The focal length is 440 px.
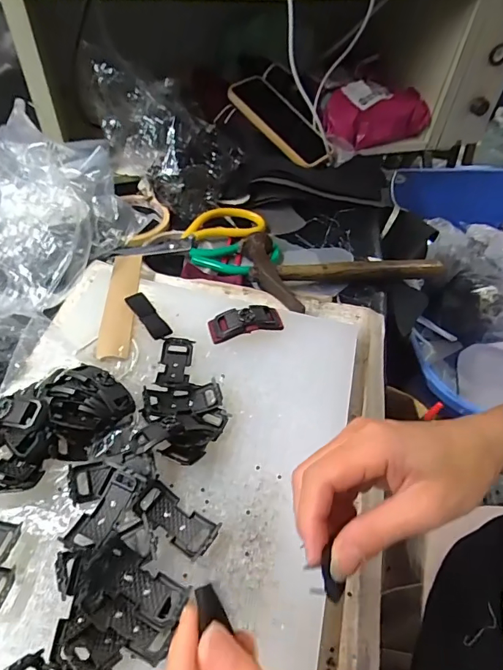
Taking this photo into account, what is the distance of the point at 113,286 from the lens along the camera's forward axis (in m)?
0.42

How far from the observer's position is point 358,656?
0.27 meters

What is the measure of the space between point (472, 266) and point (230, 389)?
619 millimetres

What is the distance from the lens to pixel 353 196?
60.3 cm

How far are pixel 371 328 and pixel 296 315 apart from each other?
8.6 centimetres

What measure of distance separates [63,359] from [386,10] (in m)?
0.66

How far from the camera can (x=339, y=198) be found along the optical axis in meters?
0.59

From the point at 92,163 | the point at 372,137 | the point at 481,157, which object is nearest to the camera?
the point at 92,163

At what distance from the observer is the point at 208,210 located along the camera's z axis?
0.57m

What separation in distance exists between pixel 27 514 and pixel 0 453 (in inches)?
2.11

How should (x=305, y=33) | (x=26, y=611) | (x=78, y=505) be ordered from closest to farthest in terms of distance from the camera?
(x=26, y=611) < (x=78, y=505) < (x=305, y=33)

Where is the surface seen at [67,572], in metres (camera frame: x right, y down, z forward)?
(-0.109, 0.141, 0.262)

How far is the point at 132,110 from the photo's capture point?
0.57 m

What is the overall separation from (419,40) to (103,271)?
70.5 centimetres

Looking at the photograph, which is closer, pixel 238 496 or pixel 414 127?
pixel 238 496

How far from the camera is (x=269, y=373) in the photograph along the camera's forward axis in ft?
1.23

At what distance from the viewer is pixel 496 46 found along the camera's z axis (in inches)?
24.12

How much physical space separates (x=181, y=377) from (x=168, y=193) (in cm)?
29.6

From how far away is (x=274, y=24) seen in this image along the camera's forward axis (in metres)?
0.57

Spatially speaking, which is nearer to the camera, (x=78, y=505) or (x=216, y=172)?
(x=78, y=505)

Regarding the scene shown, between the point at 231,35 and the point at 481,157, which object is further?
the point at 481,157

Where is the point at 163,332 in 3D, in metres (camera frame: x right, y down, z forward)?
(-0.077, -0.002, 0.390)

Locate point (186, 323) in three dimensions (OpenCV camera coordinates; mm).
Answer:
(-59, -11, 402)
